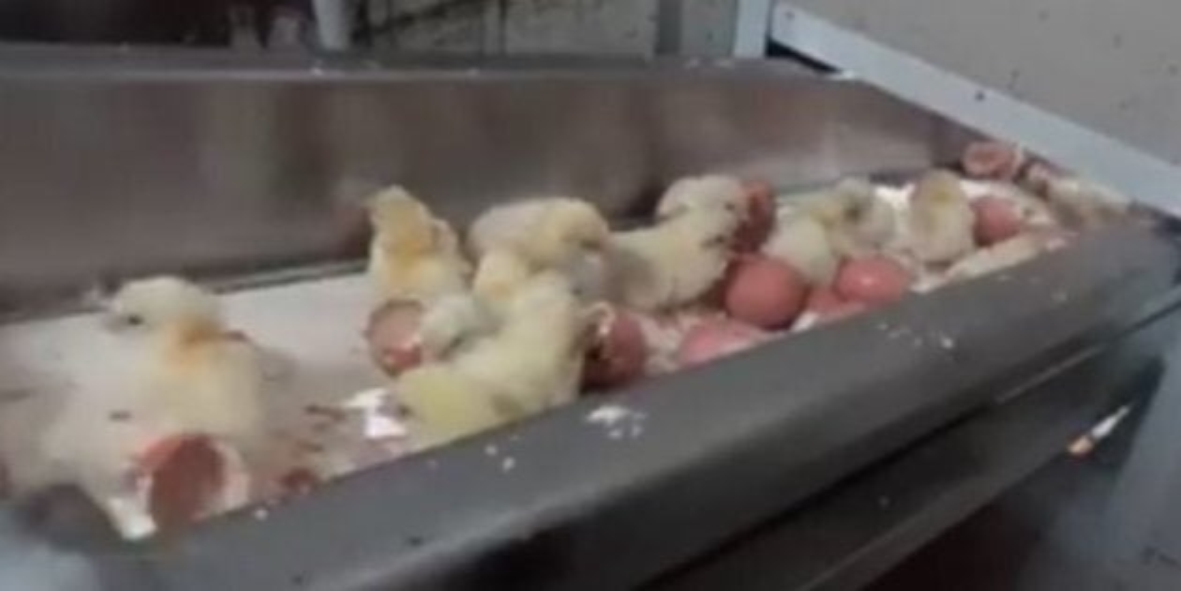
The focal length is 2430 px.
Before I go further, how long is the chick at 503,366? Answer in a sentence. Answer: In real life, the chick at 503,366 is about 8.5 centimetres long.
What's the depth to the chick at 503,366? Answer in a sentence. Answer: The chick at 503,366 lies at roughly 97.6 centimetres from the camera.
